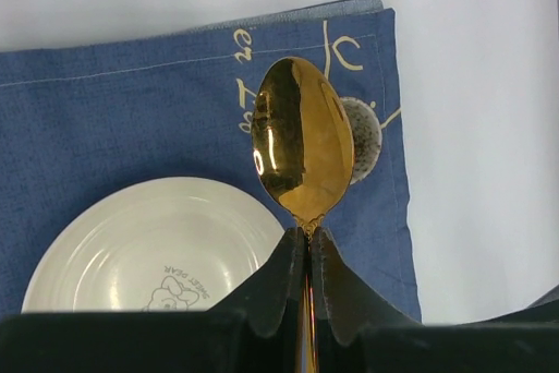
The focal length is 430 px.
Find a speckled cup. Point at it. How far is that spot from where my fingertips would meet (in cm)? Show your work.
Where the fingertips would meet: pixel (307, 238), depth ~ 14.9 cm
Speckled cup: pixel (363, 120), depth ~ 36.8 cm
Forward = object depth - fingertip depth = 36.8 - 14.9 = 21.9 cm
Right of the fingertips ~ 4.9 cm
Down from the fingertips ~ -7.4 cm
Total distance = sqrt(forward**2 + right**2 + down**2) = sqrt(21.9**2 + 4.9**2 + (-7.4)**2) = 23.6 cm
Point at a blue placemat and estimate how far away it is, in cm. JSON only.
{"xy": [58, 128], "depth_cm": 27.7}
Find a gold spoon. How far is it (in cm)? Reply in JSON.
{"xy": [301, 128], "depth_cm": 13.4}
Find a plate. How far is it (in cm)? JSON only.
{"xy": [170, 243], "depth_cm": 32.3}
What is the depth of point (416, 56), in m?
0.421
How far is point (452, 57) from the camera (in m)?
0.446
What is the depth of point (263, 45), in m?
0.332
